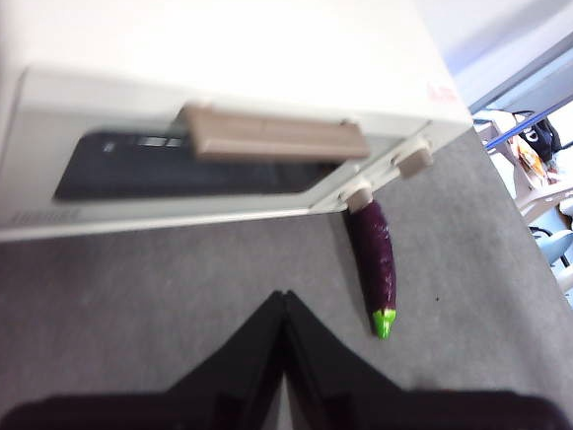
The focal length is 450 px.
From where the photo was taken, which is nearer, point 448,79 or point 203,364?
point 203,364

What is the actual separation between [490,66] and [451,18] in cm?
40.2

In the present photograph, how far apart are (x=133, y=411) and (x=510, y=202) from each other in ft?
2.955

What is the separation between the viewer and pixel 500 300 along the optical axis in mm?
675

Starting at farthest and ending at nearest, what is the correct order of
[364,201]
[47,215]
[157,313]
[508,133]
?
[508,133] → [364,201] → [157,313] → [47,215]

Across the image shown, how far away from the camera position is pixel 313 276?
47.9 cm

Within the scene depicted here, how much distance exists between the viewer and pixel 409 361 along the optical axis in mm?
513

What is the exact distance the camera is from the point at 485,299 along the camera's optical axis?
654mm

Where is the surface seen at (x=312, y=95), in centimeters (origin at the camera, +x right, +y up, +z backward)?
(1.6, 7.3, -27.2)

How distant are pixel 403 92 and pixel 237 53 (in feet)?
0.483

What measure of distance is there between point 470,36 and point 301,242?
877 mm

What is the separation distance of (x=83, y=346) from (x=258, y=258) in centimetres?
18.0

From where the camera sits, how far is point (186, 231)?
0.419m

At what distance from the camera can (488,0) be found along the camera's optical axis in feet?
3.190

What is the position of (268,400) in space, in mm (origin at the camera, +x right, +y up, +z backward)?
(-4, -41, -98)

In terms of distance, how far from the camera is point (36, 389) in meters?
0.300

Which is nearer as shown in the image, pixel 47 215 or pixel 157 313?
pixel 47 215

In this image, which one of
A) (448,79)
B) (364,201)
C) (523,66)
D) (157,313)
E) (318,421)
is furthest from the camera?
(523,66)

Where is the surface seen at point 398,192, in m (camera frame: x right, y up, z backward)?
(0.162, 0.032, -0.647)

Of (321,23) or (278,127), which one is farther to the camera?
(321,23)

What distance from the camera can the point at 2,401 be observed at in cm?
28.6

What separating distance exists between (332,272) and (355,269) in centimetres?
3.5

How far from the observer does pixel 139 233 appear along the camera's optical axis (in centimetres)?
39.1
